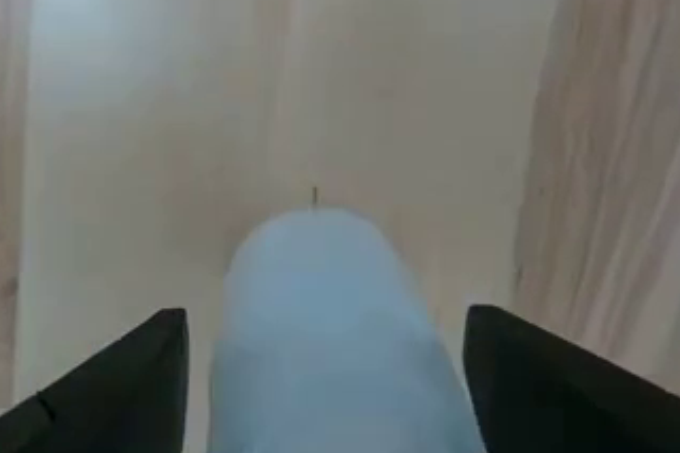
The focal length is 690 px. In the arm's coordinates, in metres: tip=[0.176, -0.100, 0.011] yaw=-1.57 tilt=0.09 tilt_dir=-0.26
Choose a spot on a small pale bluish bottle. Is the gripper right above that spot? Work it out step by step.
Small pale bluish bottle: at (336, 403)
Spot straight below the gripper: (327, 340)
Offset right in the picture ~ -0.001 m
Offset up in the picture ~ 0.003 m
Picture right, in the arm's axes = (cos(yaw), sin(yaw)) = (cos(-1.57), sin(-1.57)) = (0.001, -1.000)
Picture up, in the arm's axes = (-sin(yaw), cos(yaw)) = (1.000, 0.001)
Move = offset right * picture right + offset up * picture up = -0.001 * (0.001, -1.000) + 0.003 * (1.000, 0.001) = (0.003, 0.001) m
Goal = tip + move = (0.176, -0.100) + (0.003, 0.001) = (0.179, -0.099) m
Distance to move = sqrt(0.003**2 + 0.001**2) = 0.003 m
Lined up (within 0.02 m)? 0.003 < 0.02, so yes
